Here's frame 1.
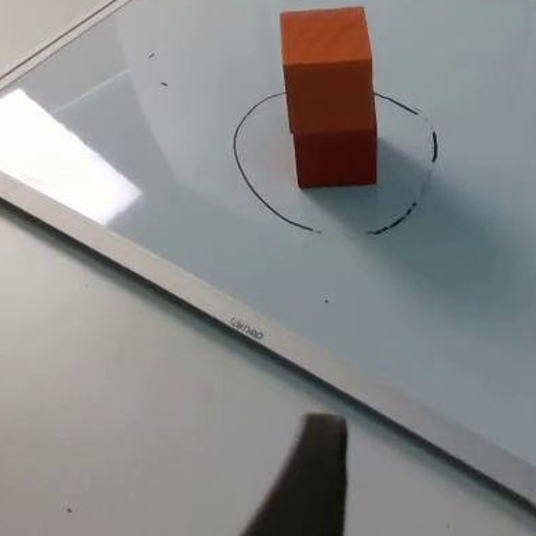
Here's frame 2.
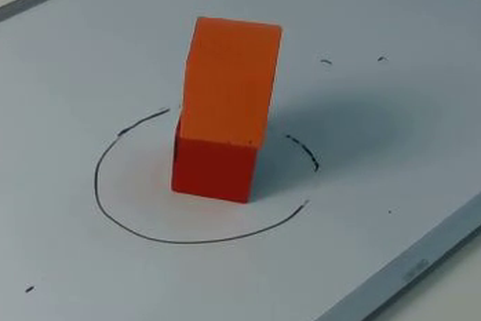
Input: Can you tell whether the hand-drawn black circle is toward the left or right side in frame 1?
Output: Right
